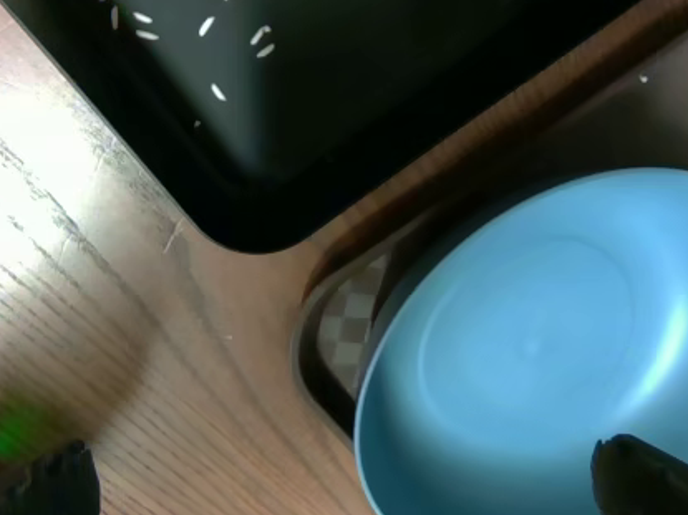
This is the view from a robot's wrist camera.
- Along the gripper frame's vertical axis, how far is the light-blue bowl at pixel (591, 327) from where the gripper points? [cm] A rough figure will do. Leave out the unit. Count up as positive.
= -7
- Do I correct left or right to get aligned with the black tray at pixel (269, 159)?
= left
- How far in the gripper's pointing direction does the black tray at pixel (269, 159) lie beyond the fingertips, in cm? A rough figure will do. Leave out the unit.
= 13
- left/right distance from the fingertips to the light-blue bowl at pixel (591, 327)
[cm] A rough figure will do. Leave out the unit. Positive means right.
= 13
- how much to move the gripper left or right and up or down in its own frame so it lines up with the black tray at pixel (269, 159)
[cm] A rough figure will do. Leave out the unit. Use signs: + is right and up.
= [-3, 2]
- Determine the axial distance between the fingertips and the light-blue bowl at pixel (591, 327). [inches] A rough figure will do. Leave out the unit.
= 6
